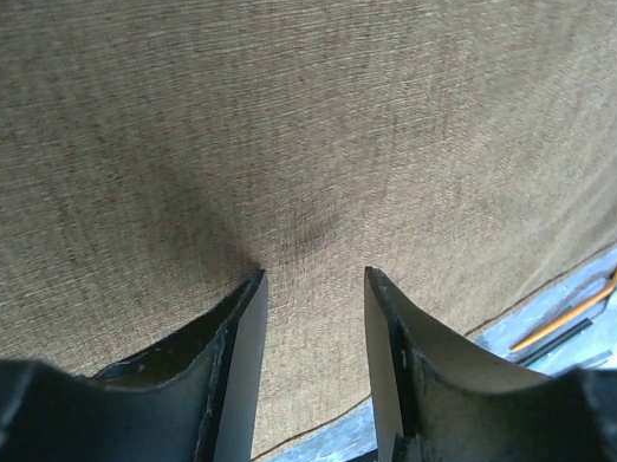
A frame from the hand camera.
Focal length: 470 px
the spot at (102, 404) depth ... 2 inches
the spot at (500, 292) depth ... 11 inches
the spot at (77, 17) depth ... 3 inches
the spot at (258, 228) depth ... 5 inches
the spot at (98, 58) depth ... 4 inches
